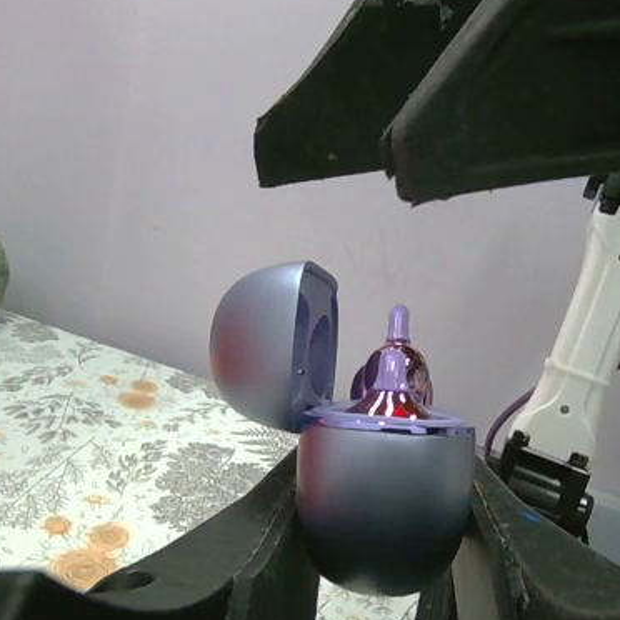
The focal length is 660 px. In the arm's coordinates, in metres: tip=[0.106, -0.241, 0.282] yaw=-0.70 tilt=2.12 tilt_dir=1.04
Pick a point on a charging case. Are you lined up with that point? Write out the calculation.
Charging case: pixel (382, 467)
Where the gripper would land if lowered straight down: below the image
Gap right in the image ≈ -0.007 m
Gap up in the image ≈ -0.055 m (as if seen from straight overhead; perspective puts the point's pixel above the landing spot)
Image right, in the arm's axes = (cos(yaw), sin(yaw)) = (cos(-0.70), sin(-0.70)) = (0.765, -0.644)
Image up, in the arm's axes = (-sin(yaw), cos(yaw)) = (0.644, 0.765)
Move = gap right * image right + gap up * image up = -0.007 * (0.765, -0.644) + (-0.055) * (0.644, 0.765) = (-0.041, -0.038) m
New position = tip + move = (0.106, -0.241) + (-0.041, -0.038) = (0.065, -0.279) m
Length of the move = sqrt((-0.041)^2 + (-0.038)^2) = 0.056 m
Lined up (within 0.02 m)? 0.056 >= 0.02, so no
